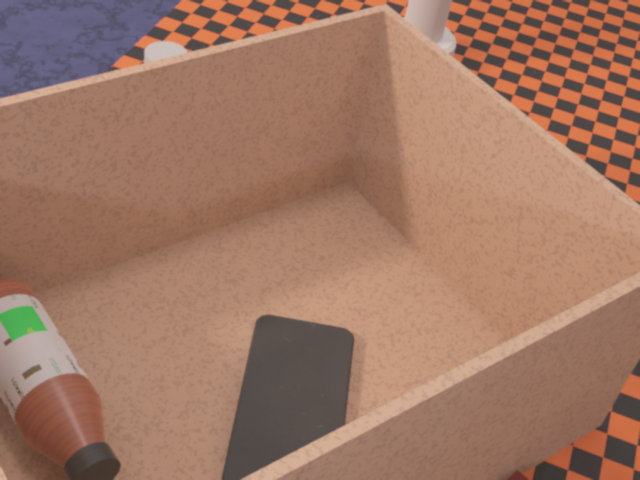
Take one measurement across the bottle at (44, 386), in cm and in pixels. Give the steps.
Actual size ≈ 4.8 cm
Endpoints: (8, 409), (79, 366)
Apparent size = √((79 - 8)² + (409 - 366)²) = 83 px
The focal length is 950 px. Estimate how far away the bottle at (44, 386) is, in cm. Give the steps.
Depth = focal length × actual size / apparent size = 950 × 4.8 / 83 = 54.9 cm
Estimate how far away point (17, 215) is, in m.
0.619
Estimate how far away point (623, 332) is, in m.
0.559
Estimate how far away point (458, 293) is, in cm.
73.7
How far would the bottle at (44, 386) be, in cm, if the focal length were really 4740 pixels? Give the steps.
Depth = focal length × actual size / apparent size = 4740 × 4.8 / 83 = 274.1 cm
